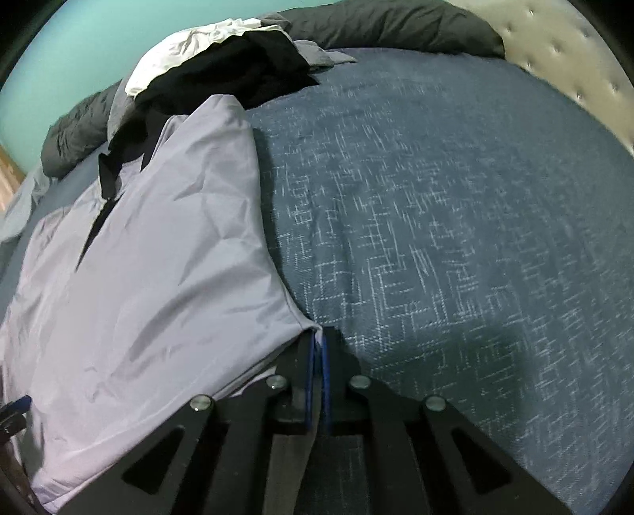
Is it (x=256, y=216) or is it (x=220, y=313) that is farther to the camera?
(x=256, y=216)

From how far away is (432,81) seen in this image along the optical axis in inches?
10.58

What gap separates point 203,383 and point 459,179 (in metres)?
0.20

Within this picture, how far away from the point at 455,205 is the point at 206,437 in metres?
0.17

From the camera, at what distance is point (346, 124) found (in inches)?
8.25

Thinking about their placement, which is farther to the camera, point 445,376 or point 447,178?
point 447,178

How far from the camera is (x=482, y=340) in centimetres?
9.4

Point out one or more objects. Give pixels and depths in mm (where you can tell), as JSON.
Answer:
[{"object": "bed", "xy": [455, 221], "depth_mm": 130}, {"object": "dark grey quilt", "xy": [388, 23]}]

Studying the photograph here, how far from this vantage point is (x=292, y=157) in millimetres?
190

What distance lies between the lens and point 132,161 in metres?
0.26

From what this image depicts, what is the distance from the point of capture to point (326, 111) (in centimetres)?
23.6

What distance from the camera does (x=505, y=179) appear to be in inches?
5.53

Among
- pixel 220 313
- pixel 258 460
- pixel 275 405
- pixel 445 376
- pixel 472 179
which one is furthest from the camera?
pixel 472 179

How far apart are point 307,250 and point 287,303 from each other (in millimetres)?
35

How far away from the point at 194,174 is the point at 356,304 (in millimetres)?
152

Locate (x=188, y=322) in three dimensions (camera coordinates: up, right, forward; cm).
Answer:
(-2.8, -7.0, 11.7)

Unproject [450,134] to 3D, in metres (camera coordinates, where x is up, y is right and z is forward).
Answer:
(0.131, 0.127, 0.181)

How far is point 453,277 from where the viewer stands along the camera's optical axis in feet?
0.37
